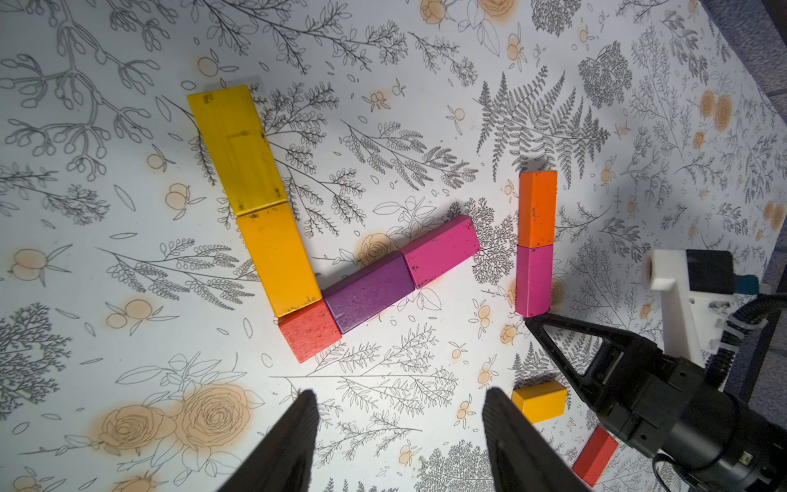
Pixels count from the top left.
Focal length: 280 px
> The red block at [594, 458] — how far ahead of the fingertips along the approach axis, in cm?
12.4 centimetres.
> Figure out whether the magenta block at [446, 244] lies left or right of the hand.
Right.
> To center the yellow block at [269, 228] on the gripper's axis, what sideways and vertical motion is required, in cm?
7.4 centimetres to the left; 2.4 centimetres up.
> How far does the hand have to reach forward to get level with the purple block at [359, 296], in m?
0.089 metres.
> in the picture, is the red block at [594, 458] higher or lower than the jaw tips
Lower.
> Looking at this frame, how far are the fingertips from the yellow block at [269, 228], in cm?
11.4 centimetres.
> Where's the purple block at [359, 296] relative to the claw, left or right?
Left.
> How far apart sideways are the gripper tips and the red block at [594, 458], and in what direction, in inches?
9.3 inches to the right.
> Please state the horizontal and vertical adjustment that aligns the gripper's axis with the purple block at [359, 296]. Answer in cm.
2.6 centimetres to the left; 2.5 centimetres down.
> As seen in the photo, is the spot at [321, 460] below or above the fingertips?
Below.
